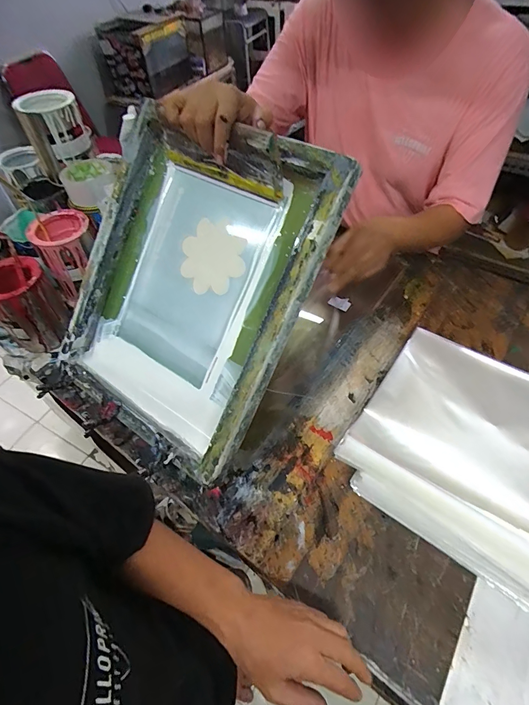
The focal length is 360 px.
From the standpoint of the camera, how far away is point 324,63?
2.383 ft

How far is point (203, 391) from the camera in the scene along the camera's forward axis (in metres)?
0.545

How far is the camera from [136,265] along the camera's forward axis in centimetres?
60.6

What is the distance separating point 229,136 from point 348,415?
17.36 inches

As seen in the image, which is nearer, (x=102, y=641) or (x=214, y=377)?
(x=102, y=641)

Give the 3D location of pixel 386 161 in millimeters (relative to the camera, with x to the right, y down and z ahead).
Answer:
(247, -388, 736)

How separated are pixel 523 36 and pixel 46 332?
939mm

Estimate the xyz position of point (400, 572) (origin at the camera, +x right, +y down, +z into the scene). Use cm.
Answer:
(17.5, 28.3, 46.8)

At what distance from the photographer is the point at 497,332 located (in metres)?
0.692

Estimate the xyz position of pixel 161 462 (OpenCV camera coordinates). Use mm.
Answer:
(-147, 158, 519)

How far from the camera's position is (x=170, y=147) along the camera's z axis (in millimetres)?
540

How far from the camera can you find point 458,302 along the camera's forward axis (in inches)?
29.32

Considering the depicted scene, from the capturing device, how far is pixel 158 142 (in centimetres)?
57.6

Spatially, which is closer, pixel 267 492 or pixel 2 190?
pixel 267 492

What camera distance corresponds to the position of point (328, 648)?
1.193ft

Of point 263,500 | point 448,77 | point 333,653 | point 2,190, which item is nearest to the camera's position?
point 333,653

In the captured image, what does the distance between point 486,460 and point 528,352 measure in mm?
295

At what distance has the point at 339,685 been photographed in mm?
345

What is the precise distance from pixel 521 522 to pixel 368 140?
2.366 ft

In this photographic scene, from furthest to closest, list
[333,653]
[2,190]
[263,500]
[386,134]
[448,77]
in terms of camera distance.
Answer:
1. [2,190]
2. [386,134]
3. [448,77]
4. [263,500]
5. [333,653]

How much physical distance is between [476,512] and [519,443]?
136mm

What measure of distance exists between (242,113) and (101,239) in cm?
29.1

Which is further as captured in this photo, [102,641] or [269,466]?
[269,466]
